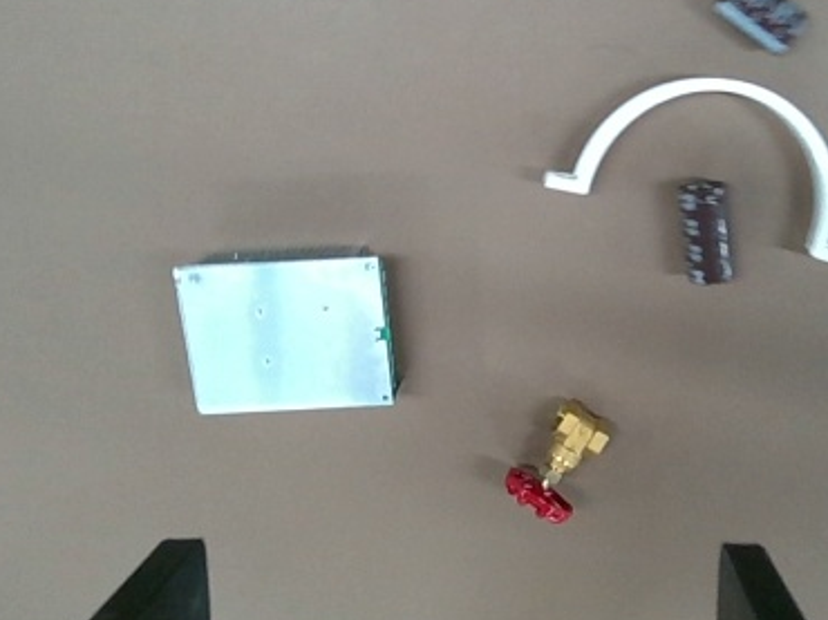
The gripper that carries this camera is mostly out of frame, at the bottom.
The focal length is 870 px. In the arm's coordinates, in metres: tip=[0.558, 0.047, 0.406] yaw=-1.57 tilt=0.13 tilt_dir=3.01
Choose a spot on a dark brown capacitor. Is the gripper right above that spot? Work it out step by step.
Dark brown capacitor: at (701, 195)
Spot straight below the gripper: (512, 221)
Offset right in the picture ≈ 0.117 m
Offset up in the picture ≈ 0.019 m
Picture right, in the arm's axes = (cos(yaw), sin(yaw)) = (cos(-1.57), sin(-1.57)) = (0.001, -1.000)
Picture up, in the arm's axes = (-sin(yaw), cos(yaw)) = (1.000, 0.001)
Move = offset right · picture right + offset up · picture up = 0.117 · (0.001, -1.000) + 0.019 · (1.000, 0.001) = (0.019, -0.117) m
Goal = tip + move = (0.558, 0.047) + (0.019, -0.117) = (0.577, -0.070) m
Distance to move = √(0.019² + (-0.117)²) = 0.119 m
Lined up (within 0.02 m)? 0.119 ≥ 0.02, so no
